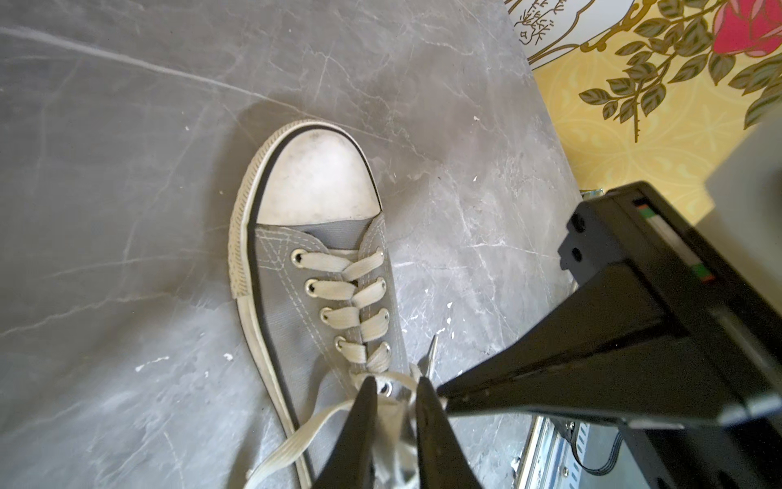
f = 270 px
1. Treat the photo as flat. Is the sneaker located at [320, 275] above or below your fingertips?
In the photo, the sneaker located at [320, 275] is above the fingertips.
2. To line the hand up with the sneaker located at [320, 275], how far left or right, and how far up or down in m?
Correction is 0.037m left and 0.008m up.
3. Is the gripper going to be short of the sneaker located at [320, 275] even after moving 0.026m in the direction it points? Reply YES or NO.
YES.
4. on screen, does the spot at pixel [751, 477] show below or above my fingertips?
The spot at pixel [751, 477] appears below the fingertips in the camera image.
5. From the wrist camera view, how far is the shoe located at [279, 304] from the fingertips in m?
Approximately 0.074m.
